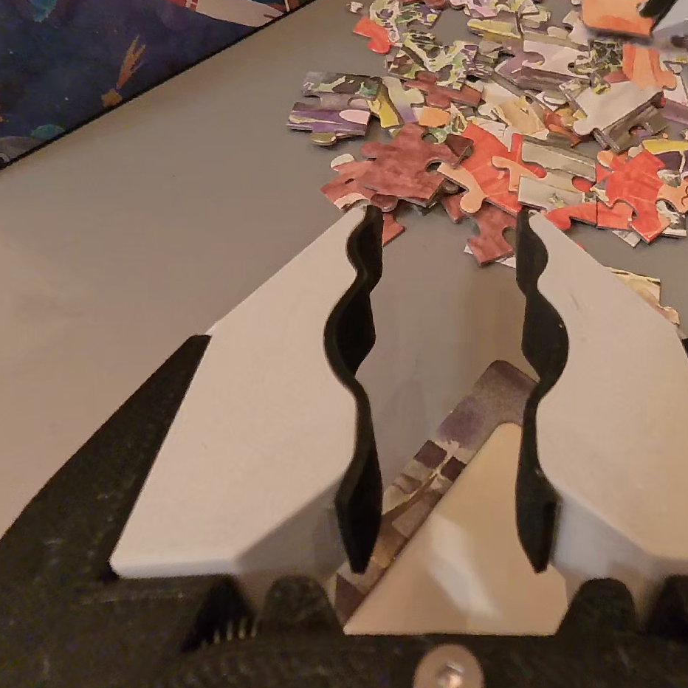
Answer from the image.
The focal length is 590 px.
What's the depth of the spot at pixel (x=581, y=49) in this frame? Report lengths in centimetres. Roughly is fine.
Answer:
24
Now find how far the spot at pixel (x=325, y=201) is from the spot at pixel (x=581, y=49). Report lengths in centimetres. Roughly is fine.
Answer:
14
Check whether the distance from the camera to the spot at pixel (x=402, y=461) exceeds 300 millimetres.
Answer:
no
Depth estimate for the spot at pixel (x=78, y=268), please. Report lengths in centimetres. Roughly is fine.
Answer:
21
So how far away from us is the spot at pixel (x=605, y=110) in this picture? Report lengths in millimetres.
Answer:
223
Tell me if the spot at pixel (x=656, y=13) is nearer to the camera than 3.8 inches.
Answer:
no
